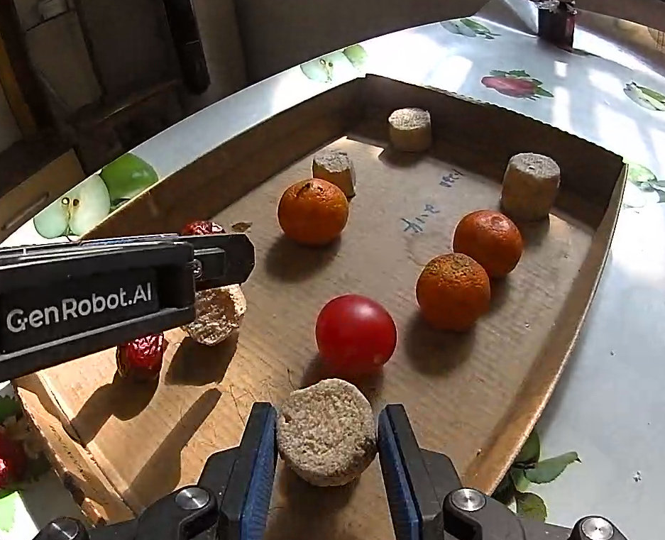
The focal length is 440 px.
Prompt: Is the spot at <407, 77> out past 20 centimetres from the camera?
Response: yes

Prompt: Is the tomato seen at <355, 334> out past 30 centimetres from the camera?
Response: no

Prompt: Is the spot at <358, 116> out past 60 centimetres from the camera?
Response: no

Prompt: Is the cork-like plug seen at <326, 440> out past 27 centimetres from the camera?
Response: no

Prompt: Is the spot at <86, 170> out past 70 centimetres from the camera?
Response: yes

